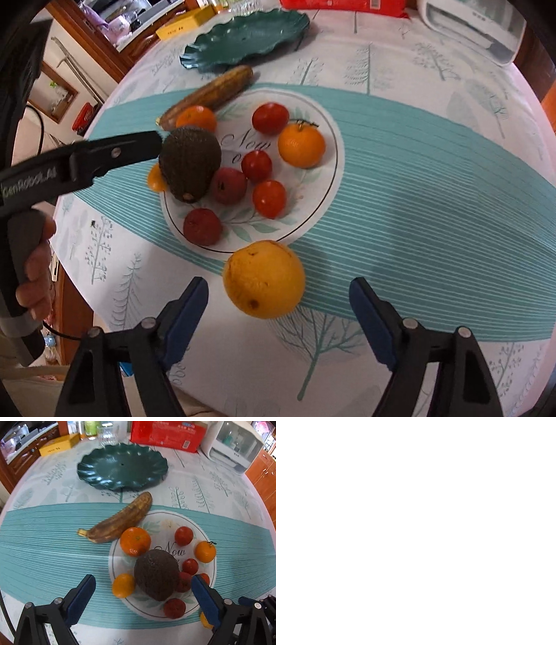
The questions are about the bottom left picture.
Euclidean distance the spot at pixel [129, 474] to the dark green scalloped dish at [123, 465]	4.4 centimeters
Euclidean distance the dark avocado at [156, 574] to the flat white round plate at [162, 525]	11.5 centimeters
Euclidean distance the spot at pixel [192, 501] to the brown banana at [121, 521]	18.4 centimeters
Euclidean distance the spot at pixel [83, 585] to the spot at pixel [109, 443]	47.3 centimeters
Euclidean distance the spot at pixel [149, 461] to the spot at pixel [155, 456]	2.7 centimeters
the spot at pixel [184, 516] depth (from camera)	24.2 centimeters
